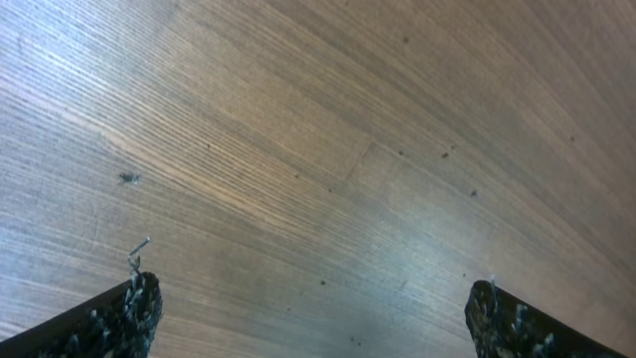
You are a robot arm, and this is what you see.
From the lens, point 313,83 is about 23.8 centimetres away.
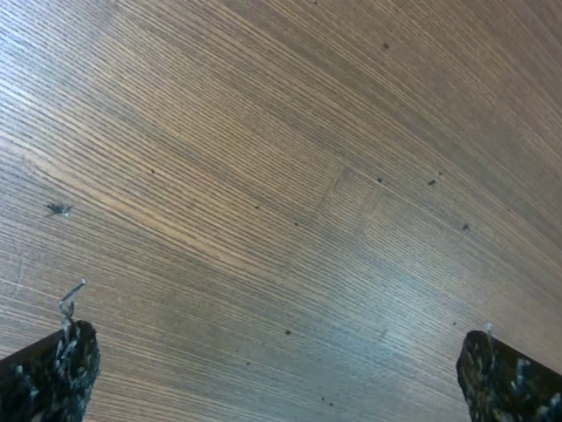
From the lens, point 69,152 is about 20.5 centimetres away.
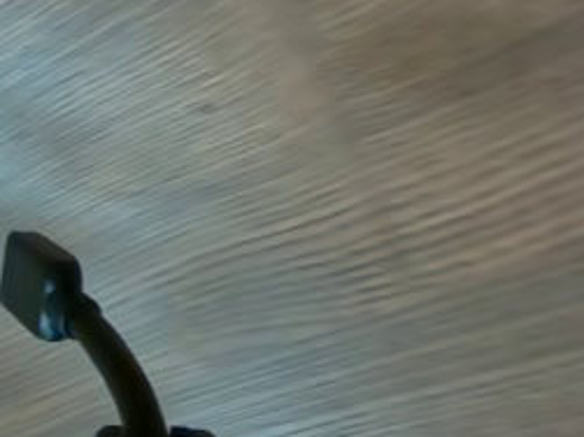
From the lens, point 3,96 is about 22.5 centimetres away.
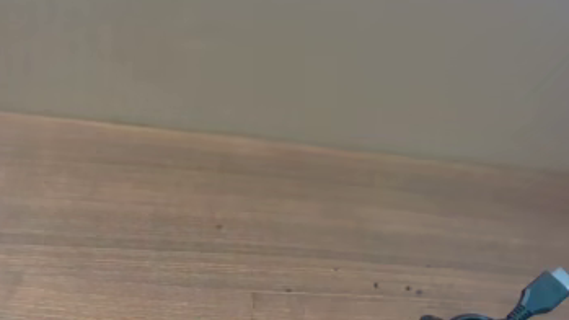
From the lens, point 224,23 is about 57.7 centimetres away.
